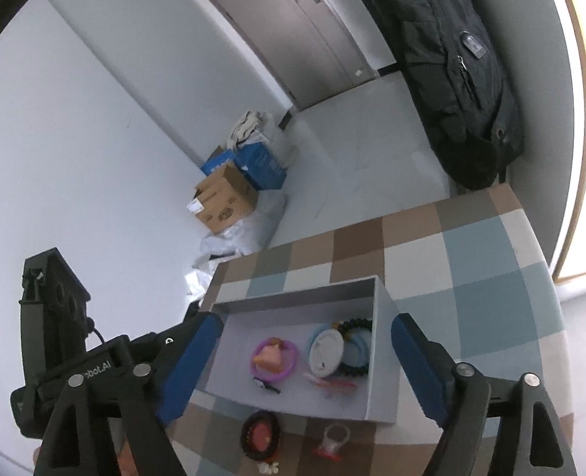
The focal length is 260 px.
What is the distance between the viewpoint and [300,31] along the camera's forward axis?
1730mm

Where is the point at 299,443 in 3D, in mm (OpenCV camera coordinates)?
(4, 173, 169)

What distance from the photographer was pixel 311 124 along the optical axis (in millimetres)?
1944

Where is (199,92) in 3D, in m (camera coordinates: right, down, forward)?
(-0.626, -0.955, 1.435)

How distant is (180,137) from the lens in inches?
50.45

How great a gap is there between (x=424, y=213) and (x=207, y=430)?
34.3cm

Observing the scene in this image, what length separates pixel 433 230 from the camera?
0.231m

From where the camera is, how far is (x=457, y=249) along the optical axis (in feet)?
0.662

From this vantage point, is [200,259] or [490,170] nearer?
[490,170]

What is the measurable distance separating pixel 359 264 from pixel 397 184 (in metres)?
0.794

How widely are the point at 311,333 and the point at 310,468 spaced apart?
0.427 ft

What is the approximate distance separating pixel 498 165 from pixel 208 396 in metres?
0.524

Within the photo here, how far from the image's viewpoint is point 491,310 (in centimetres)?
14.9

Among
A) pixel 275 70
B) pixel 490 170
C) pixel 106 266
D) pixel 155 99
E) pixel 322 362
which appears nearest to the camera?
pixel 322 362

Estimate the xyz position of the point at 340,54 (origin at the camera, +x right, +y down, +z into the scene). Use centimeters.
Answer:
(39.1, -161.9, 183.2)

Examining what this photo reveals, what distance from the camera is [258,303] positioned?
9.30 inches

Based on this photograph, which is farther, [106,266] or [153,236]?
[153,236]

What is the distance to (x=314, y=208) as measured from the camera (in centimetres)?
115.7

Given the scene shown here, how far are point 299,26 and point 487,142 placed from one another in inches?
87.67

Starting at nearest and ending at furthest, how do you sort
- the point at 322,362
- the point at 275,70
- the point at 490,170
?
the point at 322,362 < the point at 490,170 < the point at 275,70

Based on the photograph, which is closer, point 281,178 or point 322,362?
point 322,362

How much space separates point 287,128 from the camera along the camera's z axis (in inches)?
86.64

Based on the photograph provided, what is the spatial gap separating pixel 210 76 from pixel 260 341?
1.901 metres
